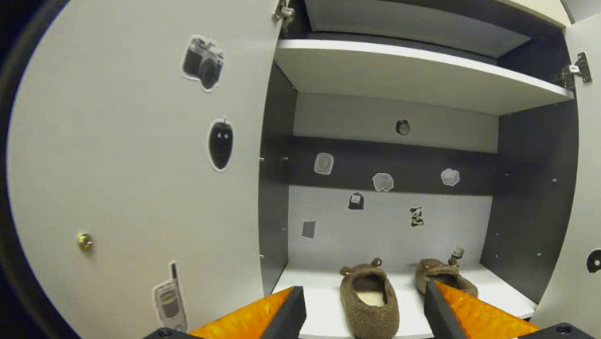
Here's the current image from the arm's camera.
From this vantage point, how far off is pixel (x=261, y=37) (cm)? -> about 24.3 centimetres
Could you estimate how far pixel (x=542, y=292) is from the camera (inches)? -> about 9.6 inches
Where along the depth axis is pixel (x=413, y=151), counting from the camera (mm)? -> about 536 millimetres
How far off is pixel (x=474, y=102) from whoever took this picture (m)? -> about 0.438 metres
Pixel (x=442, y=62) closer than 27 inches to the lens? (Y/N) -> Y
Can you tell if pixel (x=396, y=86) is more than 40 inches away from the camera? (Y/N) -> N
